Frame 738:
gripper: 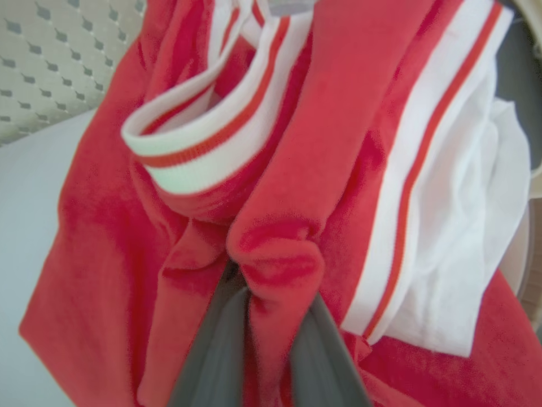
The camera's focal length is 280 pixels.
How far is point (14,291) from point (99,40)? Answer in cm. 13.3 centimeters
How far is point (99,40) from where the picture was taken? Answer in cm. 13.8 centimeters
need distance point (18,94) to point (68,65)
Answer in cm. 3.0 centimeters
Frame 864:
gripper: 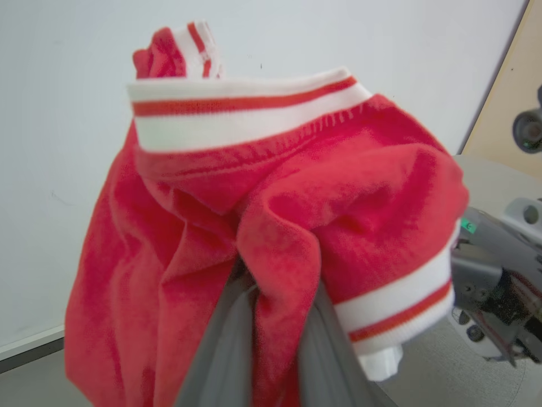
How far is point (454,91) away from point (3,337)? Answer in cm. 162.5 centimeters
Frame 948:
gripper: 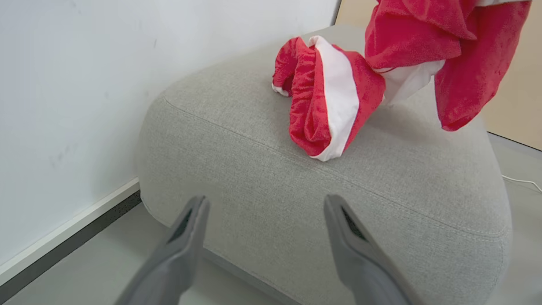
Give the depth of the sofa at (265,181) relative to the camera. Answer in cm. 36.8 centimeters
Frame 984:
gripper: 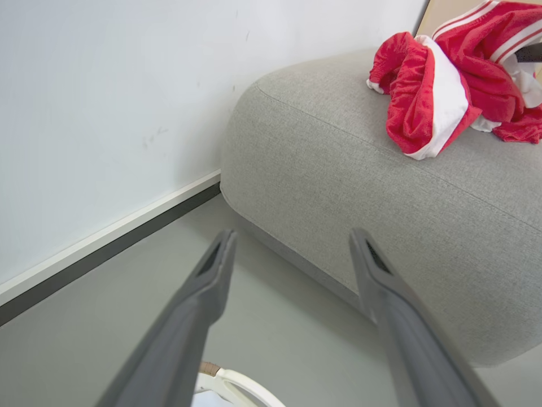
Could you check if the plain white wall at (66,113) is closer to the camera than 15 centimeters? no
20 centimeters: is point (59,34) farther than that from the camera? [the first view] no
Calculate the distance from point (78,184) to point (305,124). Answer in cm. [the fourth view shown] 34.6 centimeters
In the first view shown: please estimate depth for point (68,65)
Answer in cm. 14.0 centimeters
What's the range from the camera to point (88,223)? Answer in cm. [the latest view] 46.6 centimeters
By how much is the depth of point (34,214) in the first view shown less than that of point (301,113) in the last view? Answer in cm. 25.6 centimeters
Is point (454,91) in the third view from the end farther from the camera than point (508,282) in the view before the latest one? yes
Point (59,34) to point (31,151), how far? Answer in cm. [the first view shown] 6.3 centimeters
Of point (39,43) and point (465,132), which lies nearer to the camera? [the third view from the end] point (39,43)
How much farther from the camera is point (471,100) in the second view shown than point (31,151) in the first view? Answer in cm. 116.9 centimeters
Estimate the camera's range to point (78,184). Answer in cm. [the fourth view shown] 42.2 centimeters
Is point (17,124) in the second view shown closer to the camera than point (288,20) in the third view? yes
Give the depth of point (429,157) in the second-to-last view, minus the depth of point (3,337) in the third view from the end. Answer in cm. -12.3 centimeters
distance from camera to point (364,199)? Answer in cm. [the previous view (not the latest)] 33.8 centimeters
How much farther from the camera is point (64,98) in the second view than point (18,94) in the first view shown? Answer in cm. 25.5 centimeters
